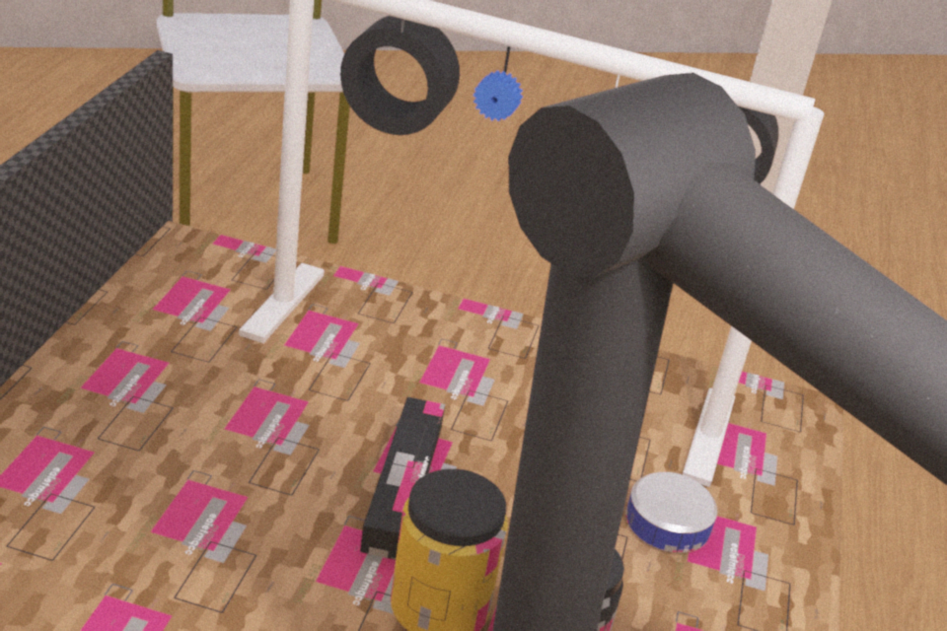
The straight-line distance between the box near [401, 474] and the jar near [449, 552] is 7.6 inches.
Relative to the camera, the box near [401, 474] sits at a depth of 46.9 inches.
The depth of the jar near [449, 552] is 39.7 inches.
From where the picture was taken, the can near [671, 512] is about 47.2 inches away.
